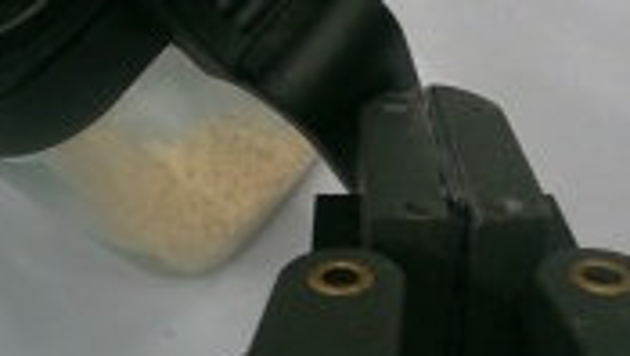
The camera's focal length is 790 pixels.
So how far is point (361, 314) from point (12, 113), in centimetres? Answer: Roughly 5.8 centimetres.
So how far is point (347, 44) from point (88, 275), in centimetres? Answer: Roughly 10.4 centimetres.
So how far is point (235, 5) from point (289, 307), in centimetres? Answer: Roughly 3.5 centimetres.
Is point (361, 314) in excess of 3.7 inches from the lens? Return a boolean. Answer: False
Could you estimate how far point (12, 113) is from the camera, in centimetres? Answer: I'd estimate 10.2 centimetres.
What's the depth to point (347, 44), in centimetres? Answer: It's roughly 8.9 centimetres from the lens.
